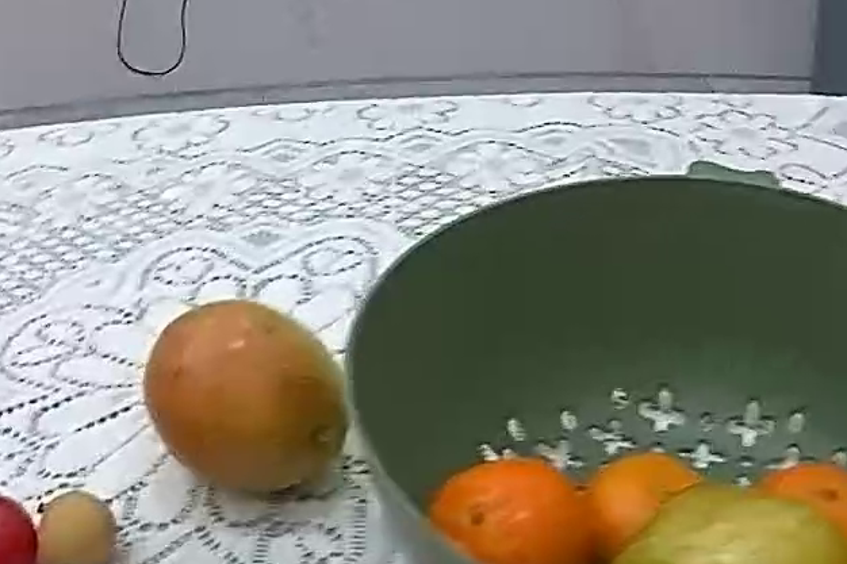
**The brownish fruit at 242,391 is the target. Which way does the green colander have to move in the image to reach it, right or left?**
left

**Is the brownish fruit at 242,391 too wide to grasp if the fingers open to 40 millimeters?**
yes

